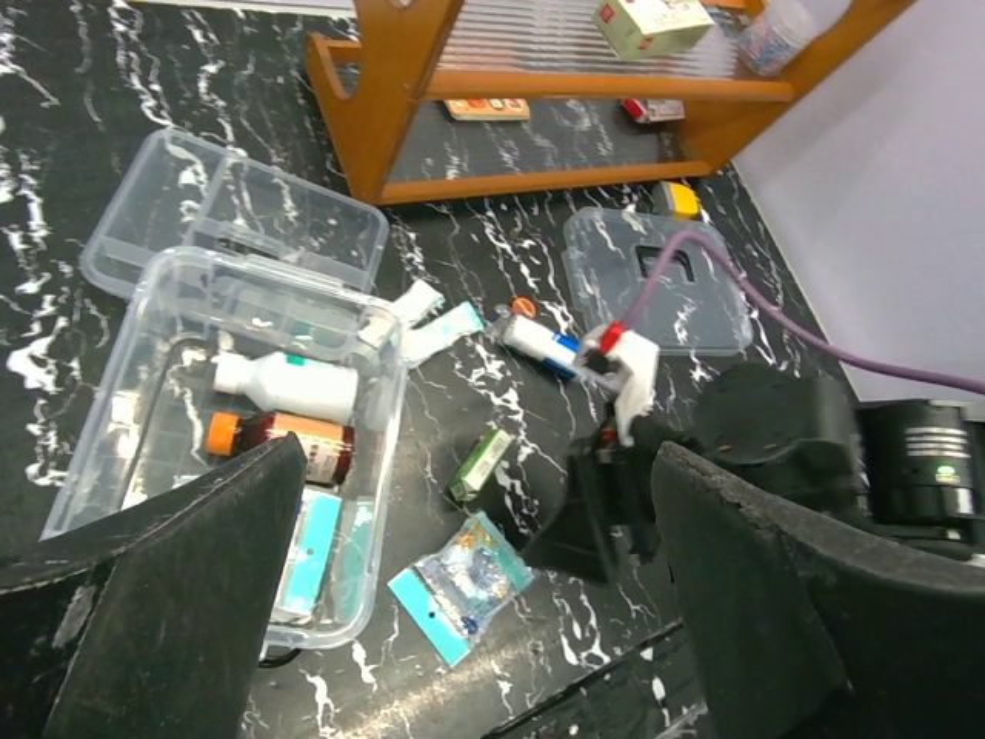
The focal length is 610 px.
To get the orange-capped brown bottle @ (x=327, y=442) out of the picture by the longest sideways route, do I slide it left or right? Right
Suppose the photo is turned upside down. Does the white bottle @ (x=288, y=384) end up nearer the top than the medicine kit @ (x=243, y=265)? Yes
If the medicine kit had to be moved to sit on the centre marker, should it go right or left? Right
